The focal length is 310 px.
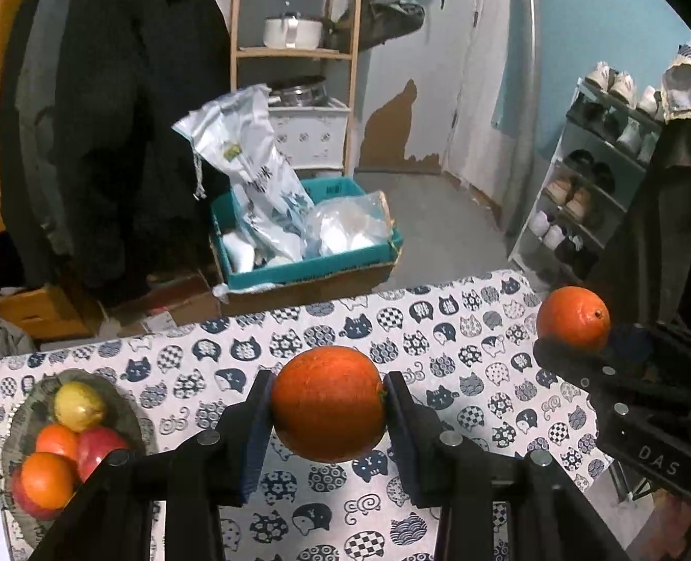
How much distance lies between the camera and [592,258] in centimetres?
90.3

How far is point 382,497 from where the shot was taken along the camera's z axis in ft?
0.89

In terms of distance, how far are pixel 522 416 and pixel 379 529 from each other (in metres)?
0.25

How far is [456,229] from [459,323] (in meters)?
1.07

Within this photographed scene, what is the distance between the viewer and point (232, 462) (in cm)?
6.4

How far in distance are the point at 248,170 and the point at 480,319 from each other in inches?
17.93

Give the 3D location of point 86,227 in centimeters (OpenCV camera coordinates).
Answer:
(-44.6, -10.1, 40.0)

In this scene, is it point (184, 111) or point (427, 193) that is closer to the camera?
point (184, 111)

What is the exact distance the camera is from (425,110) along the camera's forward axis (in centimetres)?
157.3

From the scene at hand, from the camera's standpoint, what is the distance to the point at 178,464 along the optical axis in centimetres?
5.7

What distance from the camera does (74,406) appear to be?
21.6 cm

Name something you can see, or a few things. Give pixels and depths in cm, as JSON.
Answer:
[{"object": "grey plate", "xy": [126, 412], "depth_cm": 24.7}, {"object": "cat-print tablecloth", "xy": [432, 341], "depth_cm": 43.6}, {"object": "shoe rack", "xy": [585, 193], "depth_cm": 87.3}]

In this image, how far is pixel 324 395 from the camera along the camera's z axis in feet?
0.31

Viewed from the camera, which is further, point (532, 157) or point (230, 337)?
point (532, 157)

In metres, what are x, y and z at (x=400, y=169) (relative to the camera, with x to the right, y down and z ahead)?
(0.340, -0.676, 1.812)

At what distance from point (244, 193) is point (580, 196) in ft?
3.69

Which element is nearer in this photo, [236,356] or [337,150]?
[236,356]

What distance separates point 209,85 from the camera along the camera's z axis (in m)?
0.51
